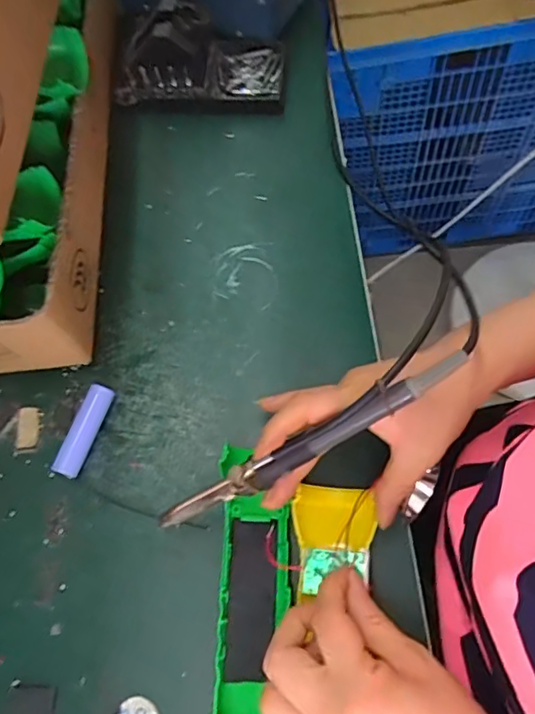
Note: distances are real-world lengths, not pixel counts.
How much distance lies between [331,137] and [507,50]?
49.0 centimetres

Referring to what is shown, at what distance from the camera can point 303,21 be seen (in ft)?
1.595

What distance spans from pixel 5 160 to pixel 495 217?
1131 millimetres

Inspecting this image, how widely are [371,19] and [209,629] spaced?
0.825 metres

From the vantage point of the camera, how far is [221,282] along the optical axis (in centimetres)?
42.6

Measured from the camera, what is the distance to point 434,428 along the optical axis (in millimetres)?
310

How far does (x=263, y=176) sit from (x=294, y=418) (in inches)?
9.97

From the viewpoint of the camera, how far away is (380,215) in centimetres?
110.2

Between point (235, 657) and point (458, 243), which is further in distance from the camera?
point (458, 243)

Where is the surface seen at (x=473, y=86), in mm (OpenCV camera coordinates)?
(319, -419, 826)

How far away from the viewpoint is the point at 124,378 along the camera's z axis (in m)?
0.404

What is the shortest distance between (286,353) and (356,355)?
0.170 ft

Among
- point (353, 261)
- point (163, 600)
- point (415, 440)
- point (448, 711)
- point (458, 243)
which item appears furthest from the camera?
point (458, 243)

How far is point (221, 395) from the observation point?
0.394m

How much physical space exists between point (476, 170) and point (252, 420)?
2.781 ft

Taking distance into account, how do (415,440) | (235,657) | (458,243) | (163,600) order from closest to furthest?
(415,440)
(163,600)
(235,657)
(458,243)

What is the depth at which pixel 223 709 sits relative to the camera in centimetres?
30.7

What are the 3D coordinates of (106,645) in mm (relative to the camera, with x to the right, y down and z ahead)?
(-101, 182, 339)

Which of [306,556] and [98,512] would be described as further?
[98,512]

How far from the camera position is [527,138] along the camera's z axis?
0.951 meters

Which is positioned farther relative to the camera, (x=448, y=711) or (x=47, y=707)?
(x=47, y=707)

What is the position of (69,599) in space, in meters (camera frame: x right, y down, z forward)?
(-0.129, 0.158, 0.350)

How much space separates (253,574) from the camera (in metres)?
0.406
